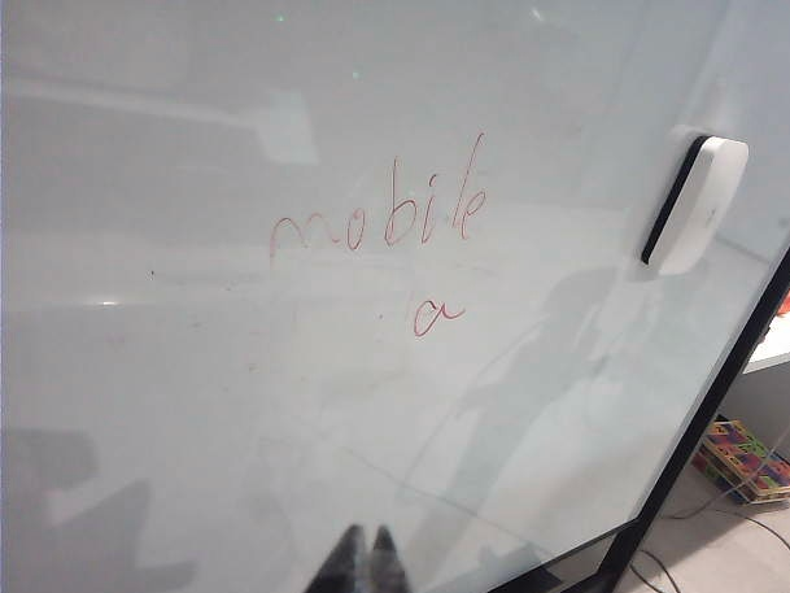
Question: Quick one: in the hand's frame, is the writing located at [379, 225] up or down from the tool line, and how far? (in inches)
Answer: down: 2.1 in

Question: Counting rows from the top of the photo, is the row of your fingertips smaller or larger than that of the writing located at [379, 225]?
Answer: larger

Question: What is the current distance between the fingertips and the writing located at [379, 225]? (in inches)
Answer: 11.6 in

